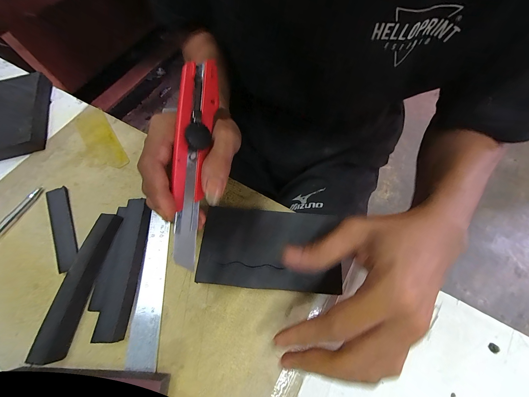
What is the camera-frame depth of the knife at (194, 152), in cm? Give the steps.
Opposite edges: (203, 62), (178, 264)
Physical size parallel to the image plane ≈ 16.6 cm
Size in pixels = √((203 − 178)² + (264 − 62)²) = 204 px
Focal length ≈ 220 px
Depth = focal length × physical size ÷ size in pixels = 220 × 16.6 ÷ 204 = 17.9 cm
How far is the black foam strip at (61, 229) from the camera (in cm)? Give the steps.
Opposite edges: (54, 189), (67, 271)
Physical size parallel to the image plane ≈ 10.0 cm
Size in pixels = √((67 − 54)² + (271 − 189)²) = 83 px
Depth = focal length × physical size ÷ size in pixels = 220 × 10.0 ÷ 83 = 26.5 cm
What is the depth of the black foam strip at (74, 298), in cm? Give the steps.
Opposite edges: (111, 214), (42, 365)
Physical size parallel to the image plane ≈ 17.5 cm
Size in pixels = √((111 − 42)² + (365 − 214)²) = 166 px
Depth = focal length × physical size ÷ size in pixels = 220 × 17.5 ÷ 166 = 23.2 cm
